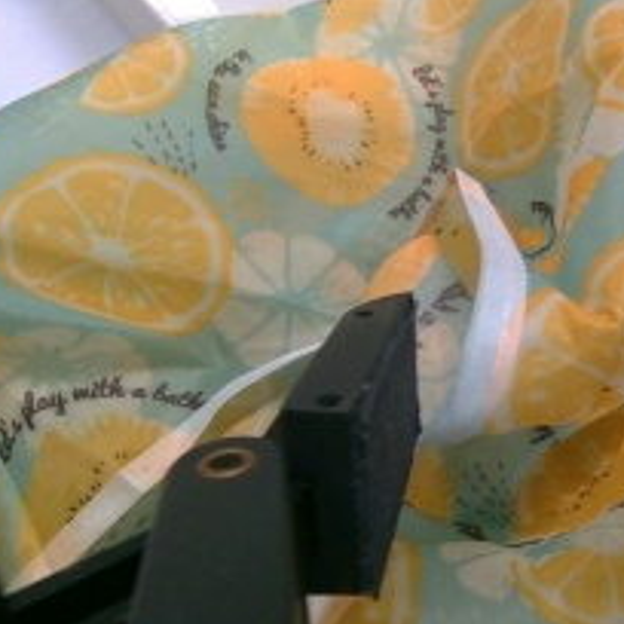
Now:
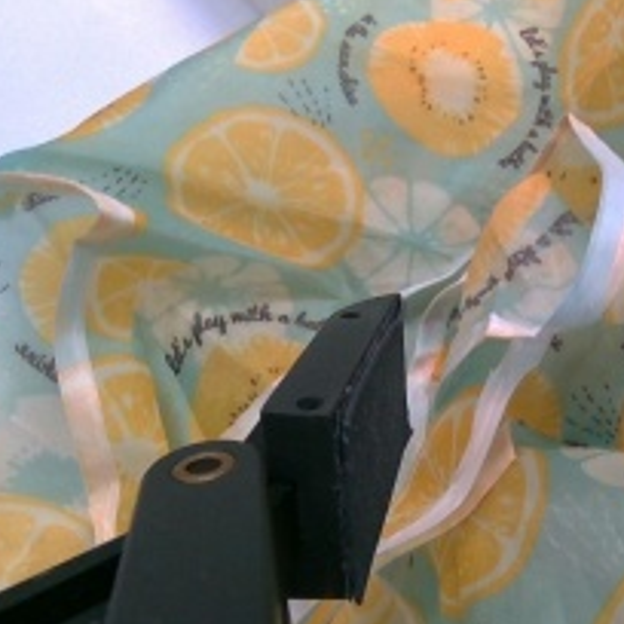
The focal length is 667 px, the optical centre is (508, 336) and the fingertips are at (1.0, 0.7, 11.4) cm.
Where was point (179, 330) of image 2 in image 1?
[6, 411]
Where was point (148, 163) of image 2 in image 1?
out of view
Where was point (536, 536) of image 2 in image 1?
out of view
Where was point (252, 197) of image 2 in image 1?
[98, 257]
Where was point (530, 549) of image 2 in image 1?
out of view
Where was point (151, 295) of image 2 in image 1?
out of view
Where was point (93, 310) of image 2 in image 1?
out of view
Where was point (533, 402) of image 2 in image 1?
[423, 479]
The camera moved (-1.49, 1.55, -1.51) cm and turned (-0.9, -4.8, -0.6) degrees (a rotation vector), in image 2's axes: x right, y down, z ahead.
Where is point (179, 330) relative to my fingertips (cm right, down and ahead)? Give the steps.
Match in image 1: (6, 411)
Lens distortion: small
With the camera's turn undone = (6, 411) rotated by (0.9, 4.8, 0.6) degrees = (89, 392)
Disparity in x = 89 − 179 = -90 px
Pixels from centre = 89 − 508 = -419 px
Depth = (focal length × move right − pixels from centre × move ahead) ÷ disparity = (667 × (-1.49) − (-419) × (-1.51)) ÷ (-90) = (-993.83 − 632.69) ÷ (-90) = -1626.52 ÷ (-90) = 18.1 cm
Right of the camera = (x − centre x) × depth ÷ focal length = (179 − 508) × 18.1 ÷ 667 = -8.9 cm
Down from the camera = (y − centre y) × depth ÷ focal length = (330 − 336) × 18.1 ÷ 667 = -0.2 cm
Offset = (right, down, depth) − fingertips = (-8.9, -0.2, 18.1) − (1.0, 0.7, 11.4) = (-9.9, -0.9, 6.7) cm
Between the fingers? no
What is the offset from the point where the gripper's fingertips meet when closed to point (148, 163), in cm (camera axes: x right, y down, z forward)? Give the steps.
Match in image 1: out of view, so can't triangulate
Depth by eye ≈ 17.7 cm
Right of the camera = (x − centre x) × depth ÷ focal length = (148 − 508) × 17.7 ÷ 667 = -9.6 cm
Down from the camera = (y − centre y) × depth ÷ focal length = (163 − 336) × 17.7 ÷ 667 = -4.6 cm
Offset = (right, down, depth) − fingertips = (-9.6, -4.6, 17.7) − (1.0, 0.7, 11.4) = (-10.6, -5.3, 6.3) cm
Between the fingers? no
